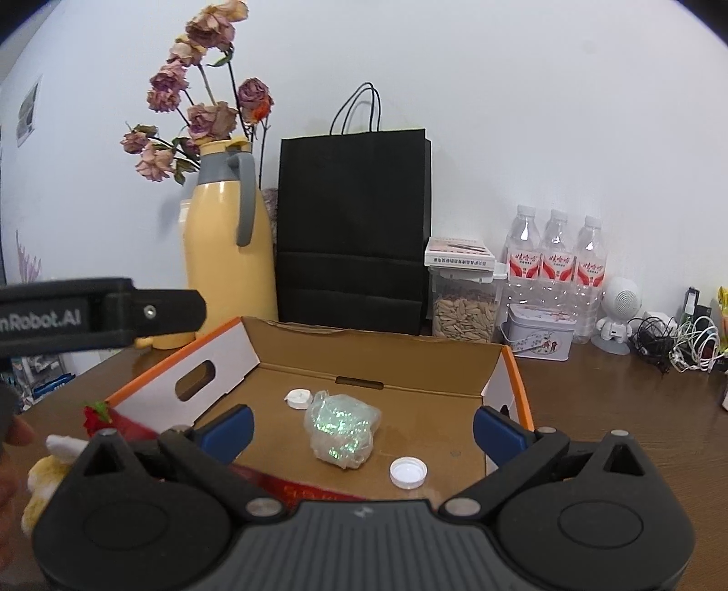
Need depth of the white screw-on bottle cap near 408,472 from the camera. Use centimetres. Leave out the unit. 25.9
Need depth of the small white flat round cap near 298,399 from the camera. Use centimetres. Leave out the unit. 35.3
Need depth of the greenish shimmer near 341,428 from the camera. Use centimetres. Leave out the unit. 24.9
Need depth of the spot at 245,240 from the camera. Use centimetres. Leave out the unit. 41.6
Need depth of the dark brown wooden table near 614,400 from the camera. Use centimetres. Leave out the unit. 34.7
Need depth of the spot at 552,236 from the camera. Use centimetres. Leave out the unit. 49.7
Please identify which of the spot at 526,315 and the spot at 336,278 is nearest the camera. spot at 526,315
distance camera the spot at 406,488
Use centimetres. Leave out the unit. 25.1
